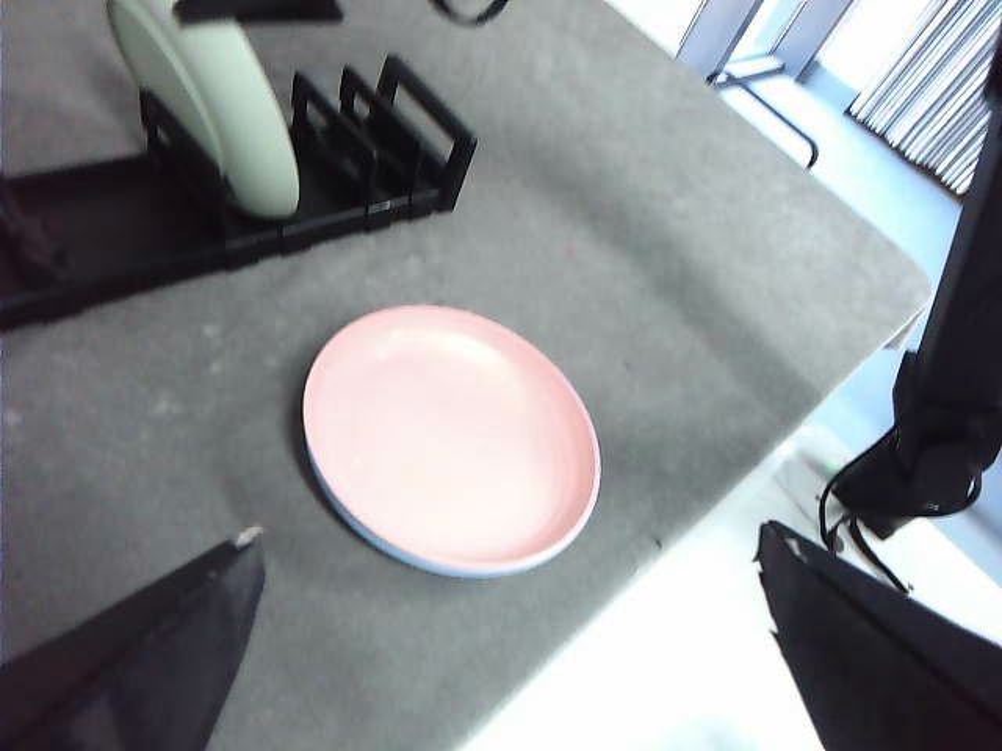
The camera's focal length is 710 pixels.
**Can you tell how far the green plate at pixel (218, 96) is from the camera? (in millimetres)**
The green plate at pixel (218, 96) sits about 385 mm away.

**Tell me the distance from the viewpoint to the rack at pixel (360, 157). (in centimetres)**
56 cm.

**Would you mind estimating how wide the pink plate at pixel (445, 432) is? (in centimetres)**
About 20 cm, judging by the image.

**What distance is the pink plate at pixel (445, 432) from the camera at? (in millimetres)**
Maybe 487 mm.

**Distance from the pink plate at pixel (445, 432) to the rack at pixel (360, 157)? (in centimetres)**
Approximately 23 cm.

